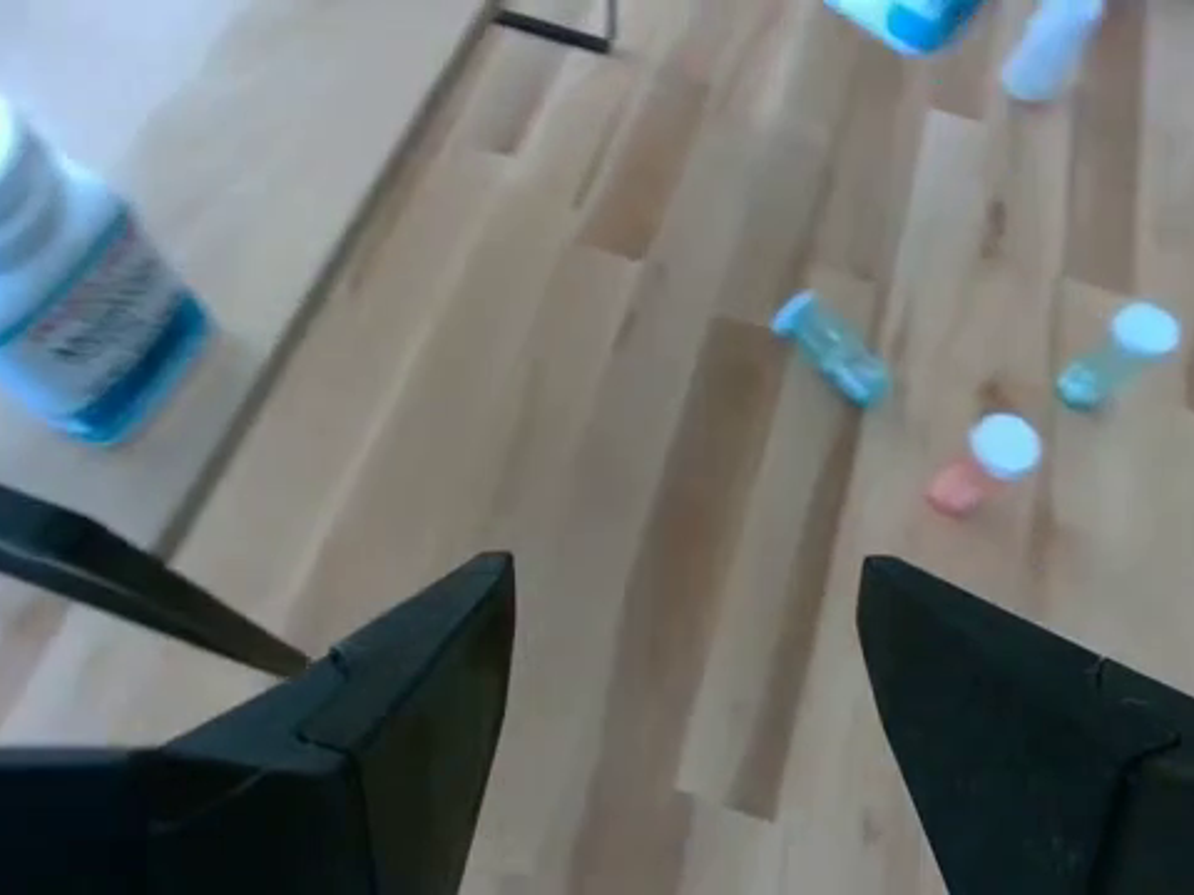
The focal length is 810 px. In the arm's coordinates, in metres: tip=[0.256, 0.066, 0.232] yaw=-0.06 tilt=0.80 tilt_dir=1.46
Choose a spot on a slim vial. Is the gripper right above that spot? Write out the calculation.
Slim vial: pixel (1003, 456)
Where the gripper would land: (623, 759)
Error right in the image: about 0.155 m
Error up in the image: about 0.114 m
Image right, in the arm's axes = (cos(yaw), sin(yaw)) = (cos(-0.06), sin(-0.06)) = (0.998, -0.060)
Image up, in the arm's axes = (-sin(yaw), cos(yaw)) = (0.060, 0.998)
Move = error right * image right + error up * image up = 0.155 * (0.998, -0.060) + 0.114 * (0.060, 0.998) = (0.162, 0.104) m
Goal = tip + move = (0.256, 0.066) + (0.162, 0.104) = (0.418, 0.170) m
Distance to move = sqrt(0.162^2 + 0.104^2) = 0.193 m
Lined up (within 0.02 m)? 0.193 >= 0.02, so no
